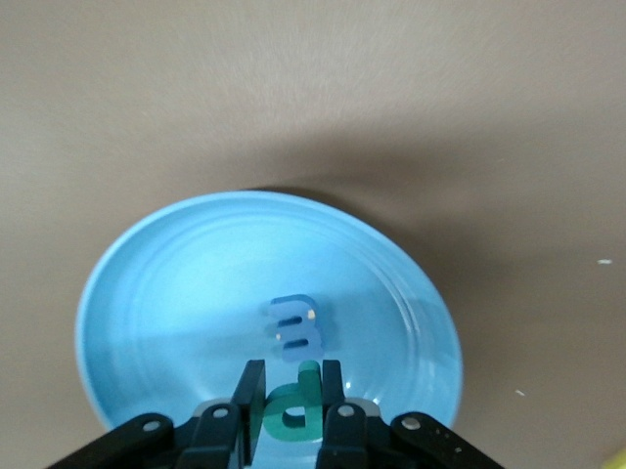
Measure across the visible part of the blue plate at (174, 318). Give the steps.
Physical span ≈ 17.8 cm
Edge pixels: (79, 310), (445, 307)
Span in pixels = √((445 − 79)² + (310 − 307)²) = 366 px
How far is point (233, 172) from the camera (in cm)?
18.8
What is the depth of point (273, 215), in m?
0.18
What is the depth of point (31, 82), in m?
0.18
